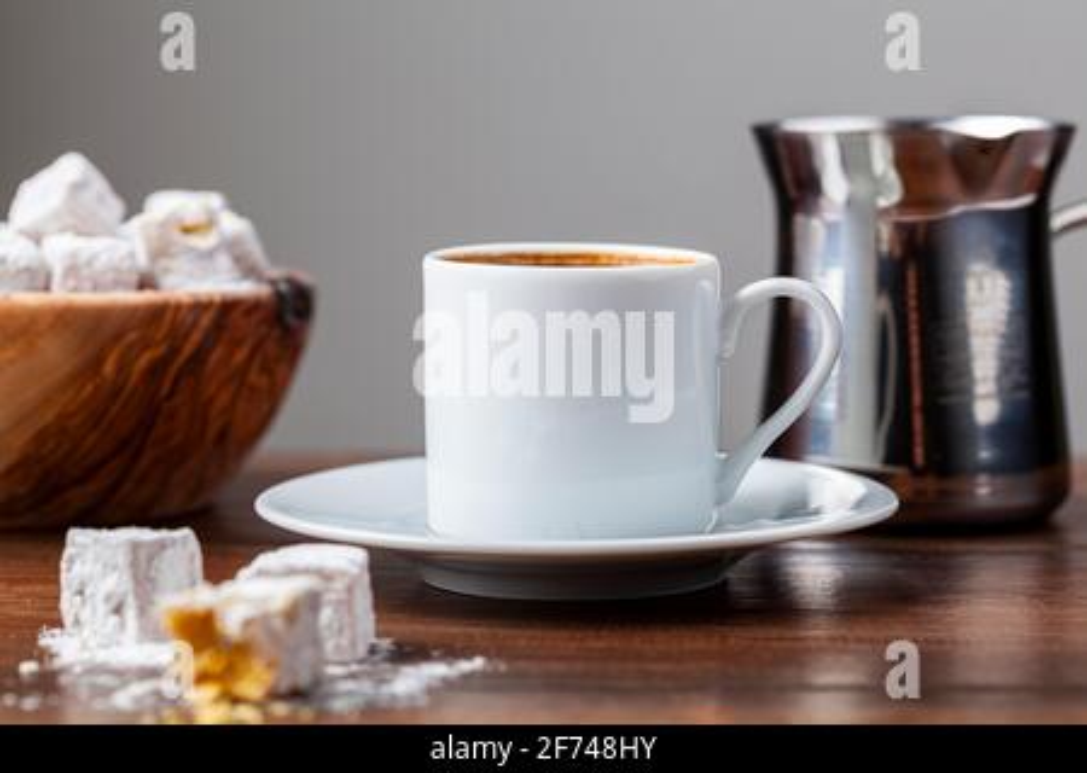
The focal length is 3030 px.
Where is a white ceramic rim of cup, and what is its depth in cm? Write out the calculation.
Pixel: (571, 250)
Endpoints: (423, 257), (718, 259)
Size in pixels = √((718 − 423)² + (259 − 257)²) = 295 px
Actual size ≈ 5.7 cm
Distance from the camera = focal length × actual size ÷ size in pixels = 3030 × 5.7 ÷ 295 = 58.5 cm
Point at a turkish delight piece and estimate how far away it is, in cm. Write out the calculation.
Pixel: (250, 636)
Endpoints: (172, 636), (320, 636)
Size in pixels = 320 − 172 = 148 px
Actual size ≈ 2.4 cm
Distance from the camera = focal length × actual size ÷ size in pixels = 3030 × 2.4 ÷ 148 = 49.1 cm
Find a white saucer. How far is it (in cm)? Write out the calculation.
Pixel: (571, 564)
Endpoints: (266, 520), (894, 506)
Size in pixels = √((894 − 266)² + (520 − 506)²) = 628 px
Actual size ≈ 12.0 cm
Distance from the camera = focal length × actual size ÷ size in pixels = 3030 × 12.0 ÷ 628 = 57.9 cm
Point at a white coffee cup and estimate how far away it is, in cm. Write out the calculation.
Pixel: (585, 390)
Endpoints: (426, 409), (836, 356)
Size in pixels = √((836 − 426)² + (409 − 356)²) = 413 px
Actual size ≈ 7.8 cm
Distance from the camera = focal length × actual size ÷ size in pixels = 3030 × 7.8 ÷ 413 = 57.2 cm
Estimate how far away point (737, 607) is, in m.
0.566
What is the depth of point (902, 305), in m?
0.639
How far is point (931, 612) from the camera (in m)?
0.564
